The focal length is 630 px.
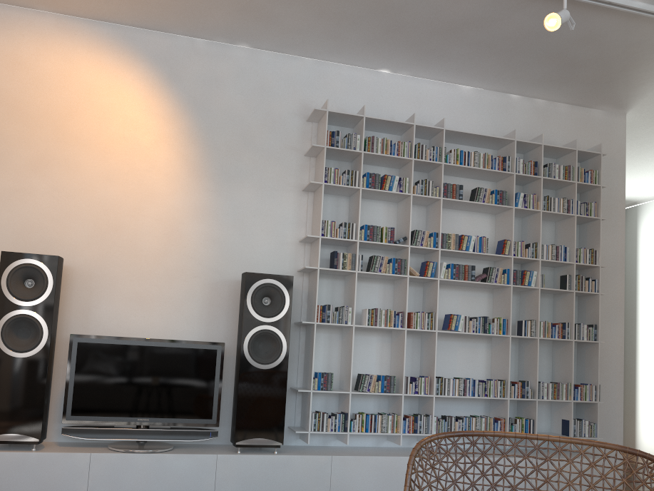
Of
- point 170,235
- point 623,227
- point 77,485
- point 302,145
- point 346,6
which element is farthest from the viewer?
point 623,227

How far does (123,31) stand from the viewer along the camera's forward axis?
3.89 m

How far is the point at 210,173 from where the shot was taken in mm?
3897

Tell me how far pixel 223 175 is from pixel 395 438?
1930 millimetres

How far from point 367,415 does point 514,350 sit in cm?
121

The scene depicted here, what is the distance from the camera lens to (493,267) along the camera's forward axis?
431cm

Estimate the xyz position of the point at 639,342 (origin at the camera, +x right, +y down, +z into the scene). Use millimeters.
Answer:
(3450, 1067, 6901)

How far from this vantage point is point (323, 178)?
384cm

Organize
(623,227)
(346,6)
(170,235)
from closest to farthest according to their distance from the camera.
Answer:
(346,6), (170,235), (623,227)

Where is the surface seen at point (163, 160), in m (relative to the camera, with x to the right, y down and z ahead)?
(-0.98, -0.50, 3.83)

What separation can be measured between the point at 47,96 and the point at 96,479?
2.17m

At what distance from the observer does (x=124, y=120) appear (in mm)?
3809

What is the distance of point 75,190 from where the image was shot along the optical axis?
368 cm

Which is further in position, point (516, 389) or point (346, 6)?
point (516, 389)

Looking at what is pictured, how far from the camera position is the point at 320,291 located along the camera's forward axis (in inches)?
156

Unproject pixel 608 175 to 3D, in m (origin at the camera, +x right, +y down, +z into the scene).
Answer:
(2.06, -0.51, 4.67)

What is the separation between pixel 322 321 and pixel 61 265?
148 centimetres

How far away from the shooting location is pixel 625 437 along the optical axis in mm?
6909

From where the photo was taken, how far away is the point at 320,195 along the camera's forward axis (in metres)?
3.86

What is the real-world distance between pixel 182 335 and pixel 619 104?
346 centimetres

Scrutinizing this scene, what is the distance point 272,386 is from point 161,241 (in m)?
1.09

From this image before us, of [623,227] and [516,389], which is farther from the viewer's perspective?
[623,227]

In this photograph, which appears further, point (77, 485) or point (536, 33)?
point (536, 33)
